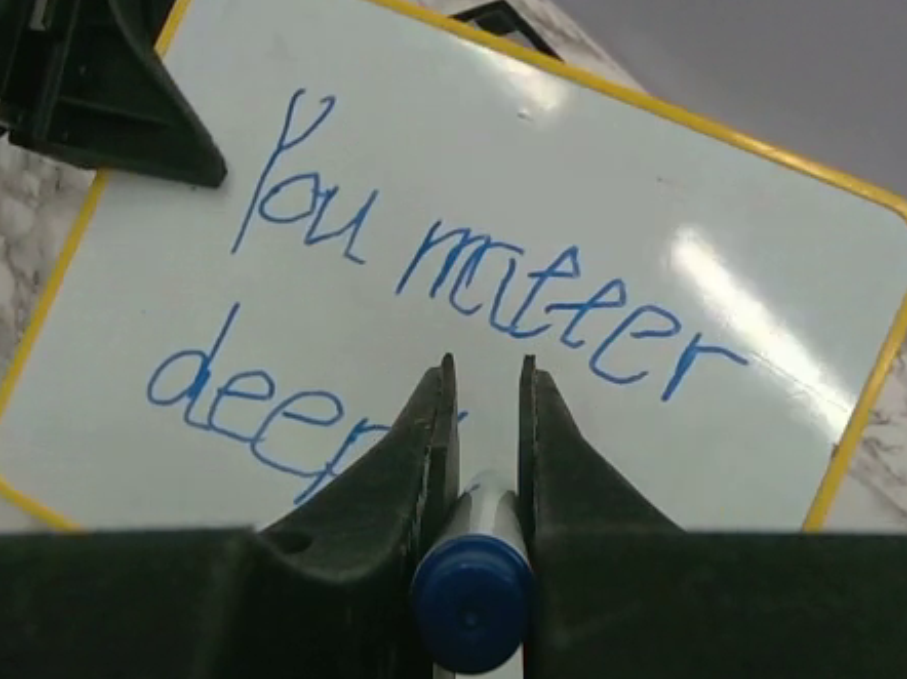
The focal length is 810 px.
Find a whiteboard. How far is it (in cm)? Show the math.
Pixel: (438, 193)
Endpoints: (84, 207), (830, 497)
Size in the image = √((830 − 84)² + (497 − 207)²) = 800 px
Real size ≈ 34.7 cm
Depth = focal length × real size / size in the image = 810 × 34.7 / 800 = 35.1 cm
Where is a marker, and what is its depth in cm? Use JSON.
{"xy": [470, 593], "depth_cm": 6.8}
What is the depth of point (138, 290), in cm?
36.2
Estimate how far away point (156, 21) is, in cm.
38.0
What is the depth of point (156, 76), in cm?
35.7
